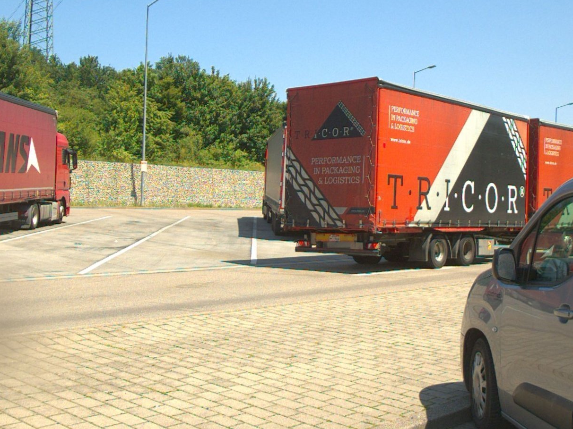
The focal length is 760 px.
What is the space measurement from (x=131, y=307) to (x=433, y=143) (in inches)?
394

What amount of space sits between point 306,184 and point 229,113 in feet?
136

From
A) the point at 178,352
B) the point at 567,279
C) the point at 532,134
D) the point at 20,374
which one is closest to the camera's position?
the point at 567,279

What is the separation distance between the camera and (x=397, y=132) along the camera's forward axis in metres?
16.9

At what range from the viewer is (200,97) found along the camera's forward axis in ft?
186

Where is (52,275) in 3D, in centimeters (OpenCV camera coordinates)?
(-461, 114, 1497)

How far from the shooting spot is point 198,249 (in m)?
22.0

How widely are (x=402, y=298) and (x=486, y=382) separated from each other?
597 centimetres

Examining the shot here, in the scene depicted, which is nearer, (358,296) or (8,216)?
(358,296)

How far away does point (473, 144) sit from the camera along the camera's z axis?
65.0ft

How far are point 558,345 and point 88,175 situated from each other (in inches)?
1725

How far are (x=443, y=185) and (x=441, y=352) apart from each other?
11.5 meters

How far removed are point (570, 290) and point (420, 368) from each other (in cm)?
285

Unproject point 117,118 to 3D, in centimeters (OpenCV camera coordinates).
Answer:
(-1130, -613, 5061)

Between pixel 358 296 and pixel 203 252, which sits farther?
pixel 203 252

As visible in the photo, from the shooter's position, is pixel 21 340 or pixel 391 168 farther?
pixel 391 168

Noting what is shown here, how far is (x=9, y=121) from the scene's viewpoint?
22440 mm

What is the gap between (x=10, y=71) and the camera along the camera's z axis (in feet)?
146

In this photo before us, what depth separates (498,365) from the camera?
5.17 m

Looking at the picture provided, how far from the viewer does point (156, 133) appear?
52760mm

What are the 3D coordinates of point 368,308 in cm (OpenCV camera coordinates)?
(107, 118, 1007)

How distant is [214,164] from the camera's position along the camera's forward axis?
182 feet

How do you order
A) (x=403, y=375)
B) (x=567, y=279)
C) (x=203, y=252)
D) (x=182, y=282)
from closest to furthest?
(x=567, y=279) → (x=403, y=375) → (x=182, y=282) → (x=203, y=252)
